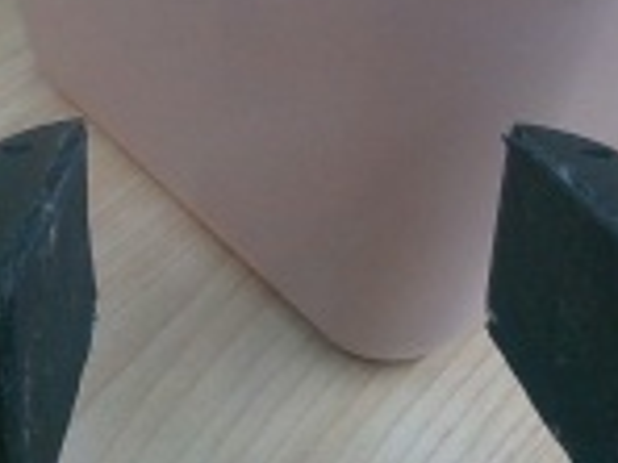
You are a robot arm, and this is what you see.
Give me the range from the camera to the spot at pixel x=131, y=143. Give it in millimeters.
229 mm
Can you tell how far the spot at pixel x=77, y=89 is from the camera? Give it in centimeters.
23.5 cm
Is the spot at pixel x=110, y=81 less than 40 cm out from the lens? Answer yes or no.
yes
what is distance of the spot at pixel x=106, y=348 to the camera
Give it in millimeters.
212 mm
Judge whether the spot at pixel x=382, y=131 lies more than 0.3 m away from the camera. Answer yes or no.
no
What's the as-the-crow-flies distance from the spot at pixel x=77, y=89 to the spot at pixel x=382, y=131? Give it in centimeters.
12.4 cm
